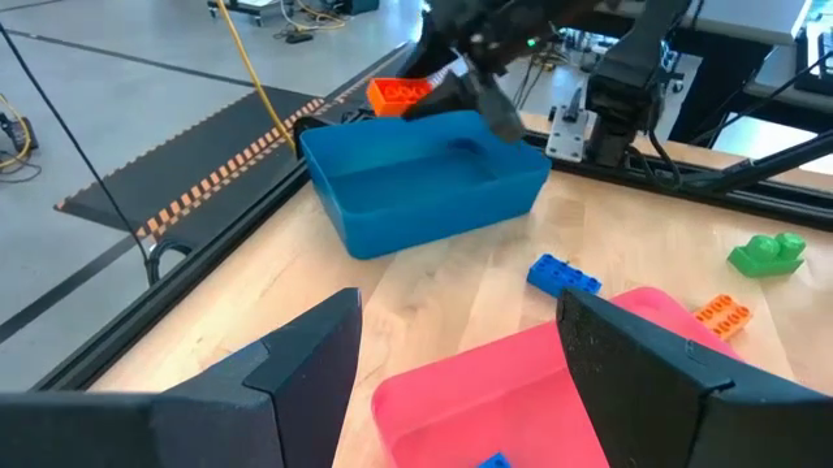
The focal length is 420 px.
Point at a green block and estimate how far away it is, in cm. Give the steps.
Position in the image: (764, 259)
Edges: (765, 236), (769, 276)
Apparent size = sqrt((769 - 765)^2 + (276 - 236)^2) = 40 px
Physical size ≈ 4.5 cm
Distance from the camera = focal length * physical size / apparent size = 420 * 4.5 / 40 = 47.2 cm
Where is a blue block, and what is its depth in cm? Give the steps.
Position in the image: (553, 277)
Edges: (555, 297), (571, 267)
Apparent size = sqrt((571 - 555)^2 + (297 - 267)^2) = 34 px
Physical size ≈ 3.4 cm
Distance from the camera = focal length * physical size / apparent size = 420 * 3.4 / 34 = 42.0 cm
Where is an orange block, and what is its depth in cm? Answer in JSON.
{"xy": [724, 316], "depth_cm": 38.7}
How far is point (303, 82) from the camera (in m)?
2.93
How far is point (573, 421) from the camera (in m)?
0.32
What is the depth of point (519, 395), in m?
0.33
